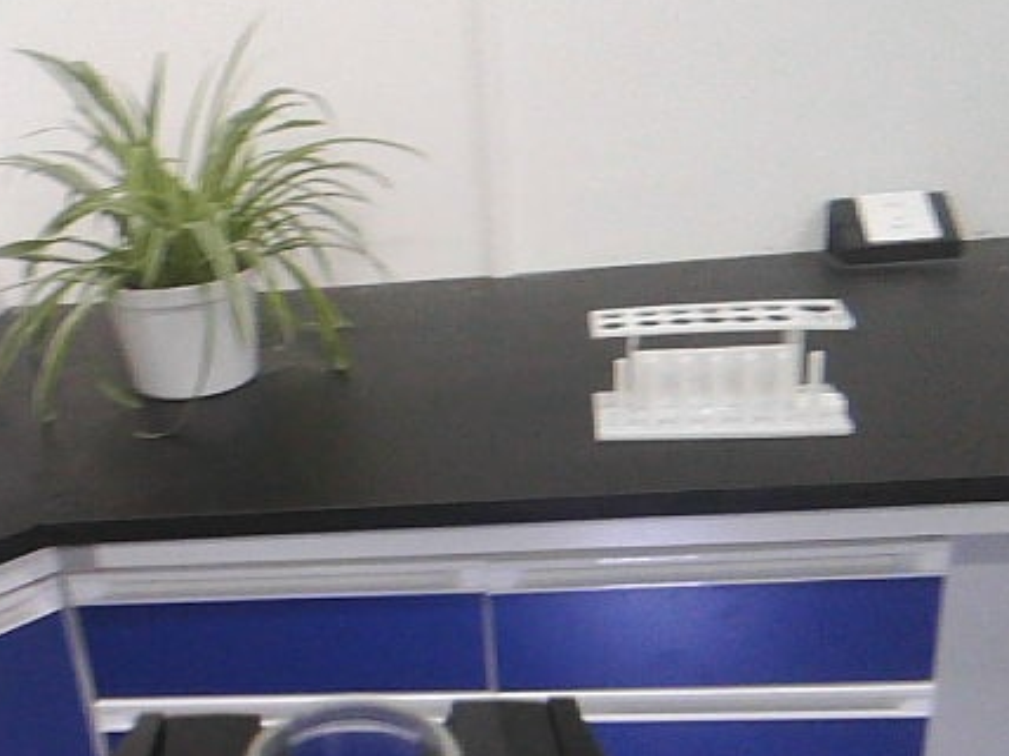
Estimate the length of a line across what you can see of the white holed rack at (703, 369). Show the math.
Real span ≈ 19.6 cm
Edge pixels: (614, 371), (824, 367)
Span in pixels = sqrt((824 - 614)^2 + (371 - 367)^2) = 210 px
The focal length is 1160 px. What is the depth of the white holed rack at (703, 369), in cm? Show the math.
Depth = focal length * real span / span in pixels = 1160 * 19.6 / 210 = 108.3 cm
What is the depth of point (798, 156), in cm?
152.0
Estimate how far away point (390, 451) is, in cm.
108.3
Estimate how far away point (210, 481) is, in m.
1.060
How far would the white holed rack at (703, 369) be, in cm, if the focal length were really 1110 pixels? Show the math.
Depth = focal length * real span / span in pixels = 1110 * 19.6 / 210 = 103.6 cm
